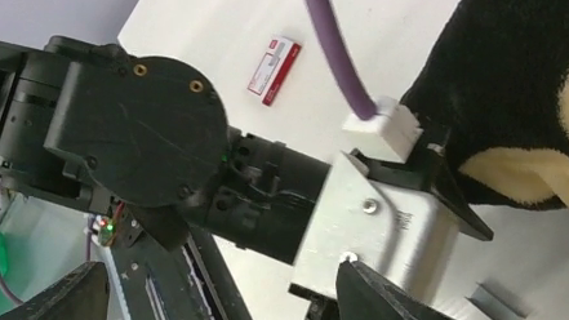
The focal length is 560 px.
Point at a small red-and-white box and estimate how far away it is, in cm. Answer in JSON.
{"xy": [275, 70], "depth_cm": 56.0}
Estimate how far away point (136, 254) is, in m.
0.68
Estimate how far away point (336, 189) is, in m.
0.25
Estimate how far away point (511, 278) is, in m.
0.35
